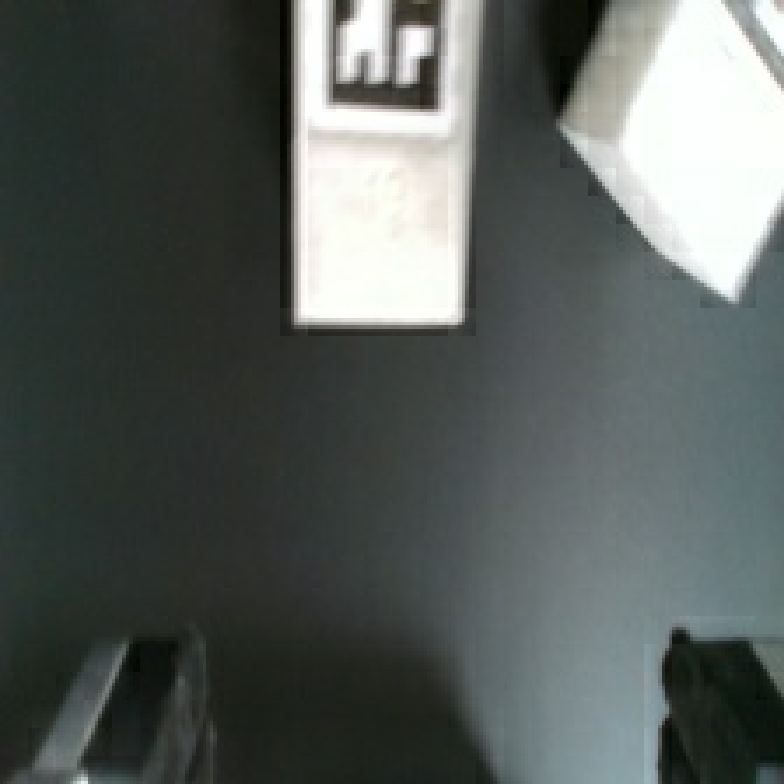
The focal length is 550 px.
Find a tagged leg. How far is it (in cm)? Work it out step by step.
Location: (379, 176)
Endpoints: (290, 164), (472, 167)
Span in the image = √((472 − 290)² + (167 − 164)²) = 182 px
Real span ≈ 3.2 cm
Depth = focal length × real span ÷ span in the image = 550 × 3.2 ÷ 182 = 9.7 cm
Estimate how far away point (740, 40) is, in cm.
9.5
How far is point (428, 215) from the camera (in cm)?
9.8
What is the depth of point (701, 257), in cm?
10.1
